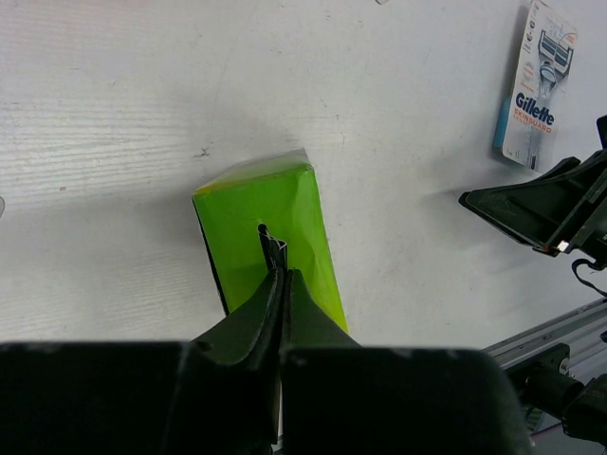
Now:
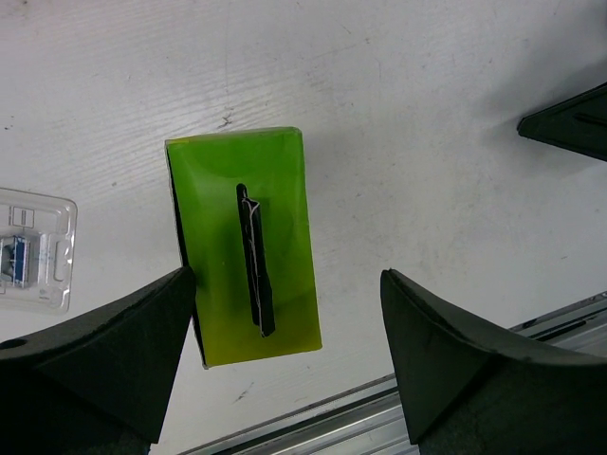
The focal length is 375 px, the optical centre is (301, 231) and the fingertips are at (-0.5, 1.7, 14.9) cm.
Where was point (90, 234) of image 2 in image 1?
[16, 239]
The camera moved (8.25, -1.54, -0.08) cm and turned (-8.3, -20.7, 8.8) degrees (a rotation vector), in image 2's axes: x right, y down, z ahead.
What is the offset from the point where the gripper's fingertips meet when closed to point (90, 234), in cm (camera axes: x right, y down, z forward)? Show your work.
Match in image 1: (16, 239)
Lens distortion: small
With the camera's turn undone = (16, 239) rotated by (8.3, 20.7, -8.8) degrees = (189, 214)
Disparity in x = 189 - 90 = 99 px
Pixels from centre = 189 - 301 = -112 px
Depth = (focal length * move right - pixels from centre * move ahead) / disparity = (375 * 8.25 - (-112) * (-0.08)) / 99 = (3093.75 - 8.96) / 99 = 3084.79 / 99 = 31.2 cm
Right of the camera ~ -17.8 cm
Down from the camera ~ 0.2 cm
Offset = (right, down, depth) - fingertips = (-17.8, 0.2, 31.2) - (-0.5, 1.7, 14.9) = (-17.3, -1.5, 16.3) cm
If I closed now, would that point be between the fingertips? no
